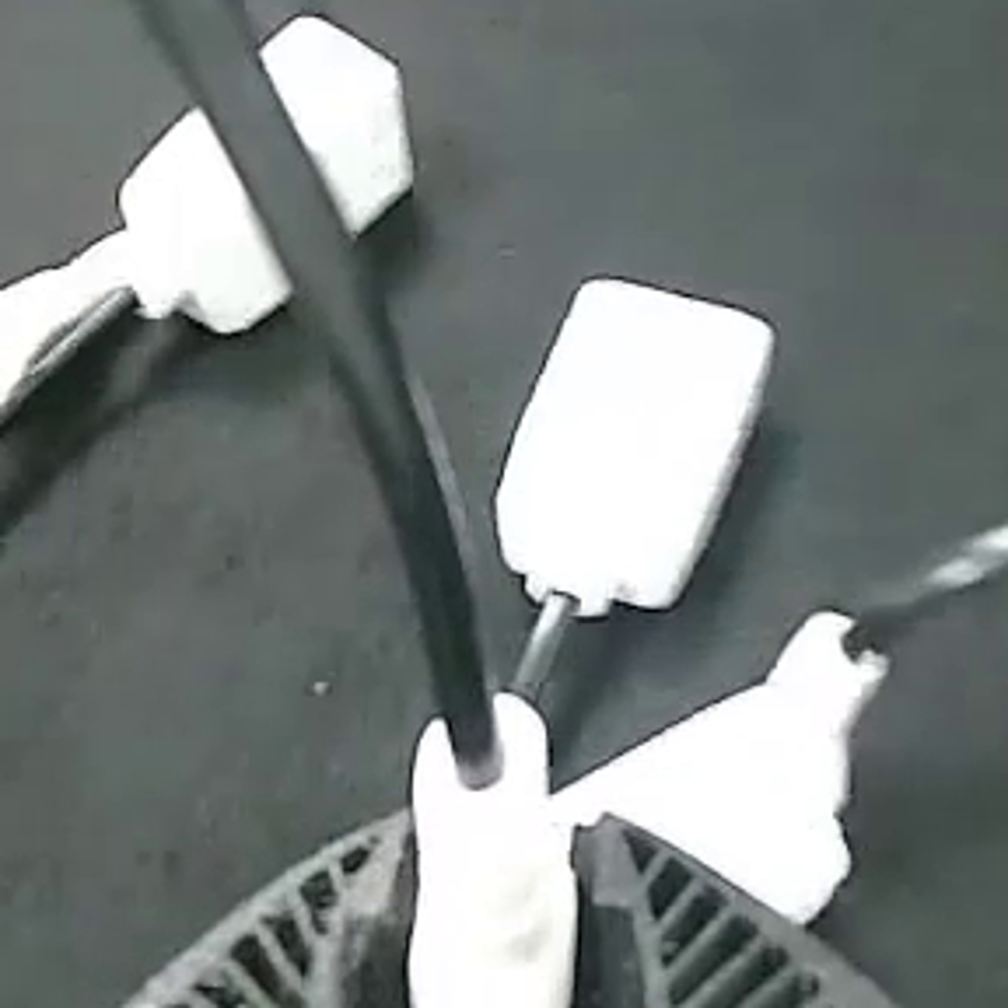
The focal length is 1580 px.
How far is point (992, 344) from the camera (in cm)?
27.3
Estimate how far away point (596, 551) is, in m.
0.23
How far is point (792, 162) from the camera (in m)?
0.29
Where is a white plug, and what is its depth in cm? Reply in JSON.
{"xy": [743, 785], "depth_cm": 20.8}
